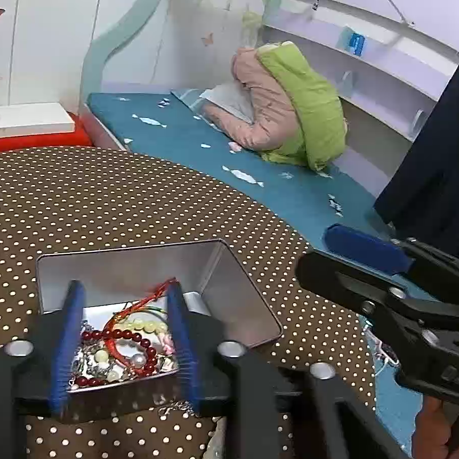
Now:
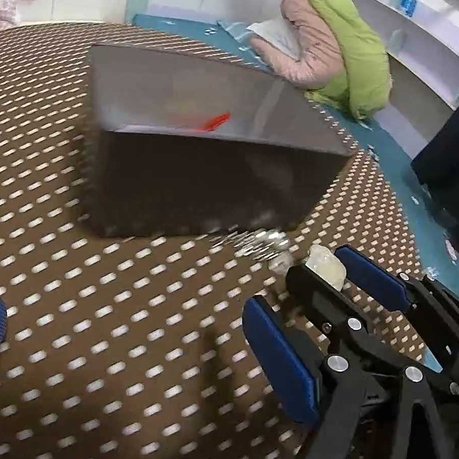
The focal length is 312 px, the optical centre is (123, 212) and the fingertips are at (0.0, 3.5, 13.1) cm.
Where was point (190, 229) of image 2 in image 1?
[140, 405]
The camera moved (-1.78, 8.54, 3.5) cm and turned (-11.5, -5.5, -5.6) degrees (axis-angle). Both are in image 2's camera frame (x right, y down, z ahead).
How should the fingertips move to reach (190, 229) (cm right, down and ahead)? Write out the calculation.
Match in image 1: (140, 405)
Lens distortion: too large to triangulate
Depth by eye ≈ 16.0 cm
Right of the camera = (x - centre x) * depth / focal length = (190 - 123) * 16.0 / 312 = 3.4 cm
Down from the camera = (y - centre y) * depth / focal length = (229 - 212) * 16.0 / 312 = 0.9 cm
From the fingertips = (right, down, depth) - fingertips = (3.4, 0.9, 16.0) - (0.0, 3.5, 13.1) = (3.4, -2.6, 2.9) cm
Between the fingers? no
